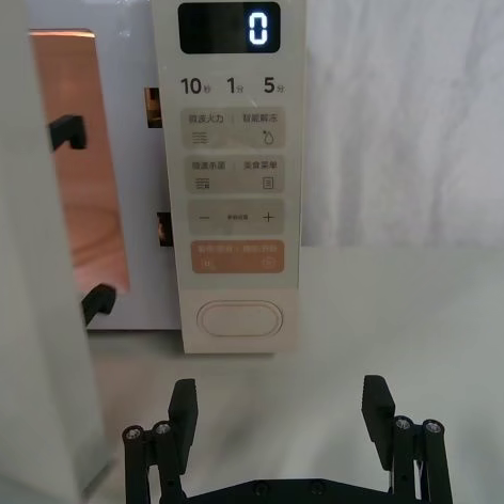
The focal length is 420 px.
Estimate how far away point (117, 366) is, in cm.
30.4
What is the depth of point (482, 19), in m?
0.482
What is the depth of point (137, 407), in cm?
26.8
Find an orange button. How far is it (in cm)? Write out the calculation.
Position in the image: (214, 257)
Edges: (191, 257), (283, 257)
Apparent span = 283 - 191 = 92 px
True span ≈ 5.8 cm
Depth = focal length * true span / apparent span = 420 * 5.8 / 92 = 26.5 cm
